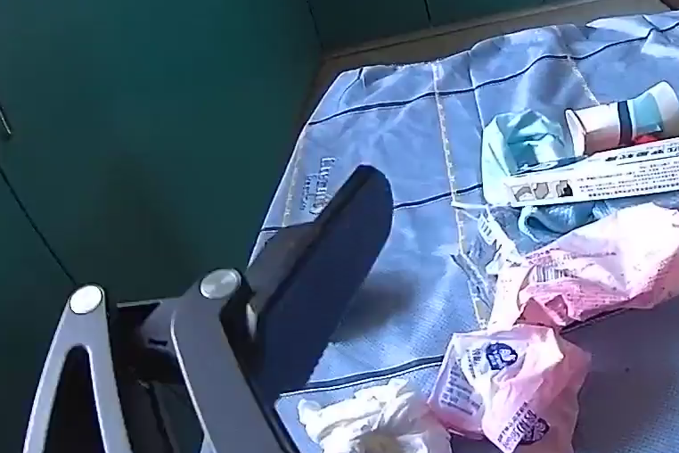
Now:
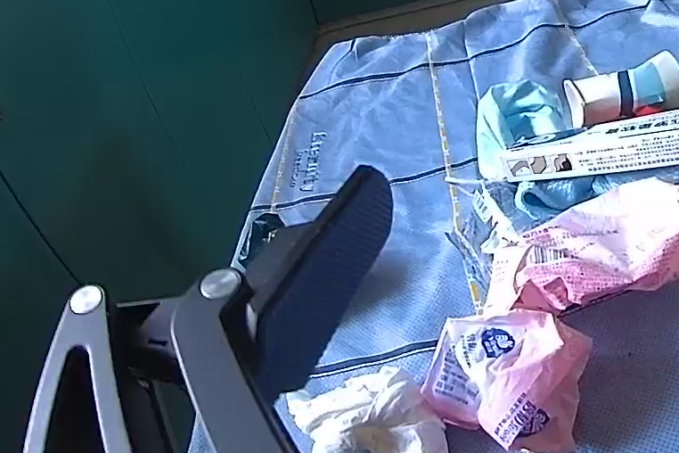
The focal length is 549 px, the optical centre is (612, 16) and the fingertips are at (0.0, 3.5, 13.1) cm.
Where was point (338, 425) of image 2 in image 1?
[347, 434]
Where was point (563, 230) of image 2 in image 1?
[564, 252]
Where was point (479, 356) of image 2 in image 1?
[484, 368]
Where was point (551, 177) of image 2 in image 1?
[553, 202]
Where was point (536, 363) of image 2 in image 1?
[537, 375]
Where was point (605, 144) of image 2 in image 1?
[604, 171]
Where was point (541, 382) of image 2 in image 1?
[541, 392]
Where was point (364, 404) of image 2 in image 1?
[373, 413]
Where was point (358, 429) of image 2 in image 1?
[367, 437]
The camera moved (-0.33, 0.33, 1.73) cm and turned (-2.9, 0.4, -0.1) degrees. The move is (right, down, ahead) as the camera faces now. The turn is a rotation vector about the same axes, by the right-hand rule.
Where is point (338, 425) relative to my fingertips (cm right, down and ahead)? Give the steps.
Same point in image 1: (347, 434)
Lens distortion: too large to triangulate
Depth ~ 17.2 cm
Right of the camera ~ -12.4 cm
Down from the camera ~ 18.4 cm
From the fingertips = (right, down, depth) - fingertips = (-12.4, 18.4, 17.2) - (0.0, 3.5, 13.1) = (-12.4, 14.9, 4.1) cm
Is that point where the fingertips would close? no
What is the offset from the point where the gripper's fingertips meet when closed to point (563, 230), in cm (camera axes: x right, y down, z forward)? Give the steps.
Same point in image 1: (564, 252)
Lens distortion: too large to triangulate
Depth ~ 27.5 cm
Right of the camera ~ -2.6 cm
Down from the camera ~ 11.3 cm
From the fingertips = (right, down, depth) - fingertips = (-2.6, 11.3, 27.5) - (0.0, 3.5, 13.1) = (-2.6, 7.8, 14.4) cm
Is that point where the fingertips would close? no
